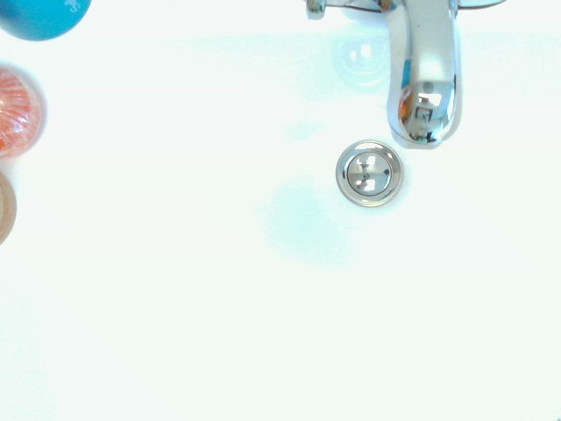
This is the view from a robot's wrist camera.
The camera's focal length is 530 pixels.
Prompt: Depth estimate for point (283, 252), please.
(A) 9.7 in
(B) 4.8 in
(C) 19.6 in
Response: C

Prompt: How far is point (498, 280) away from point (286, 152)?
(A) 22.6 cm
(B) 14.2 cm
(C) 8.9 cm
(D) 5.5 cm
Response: A

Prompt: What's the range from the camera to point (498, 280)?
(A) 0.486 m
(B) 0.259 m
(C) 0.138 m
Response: A

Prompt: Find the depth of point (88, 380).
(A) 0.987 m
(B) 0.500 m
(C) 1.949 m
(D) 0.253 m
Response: B

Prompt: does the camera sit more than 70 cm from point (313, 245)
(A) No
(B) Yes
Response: A

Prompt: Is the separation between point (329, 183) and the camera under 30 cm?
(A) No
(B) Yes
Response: A

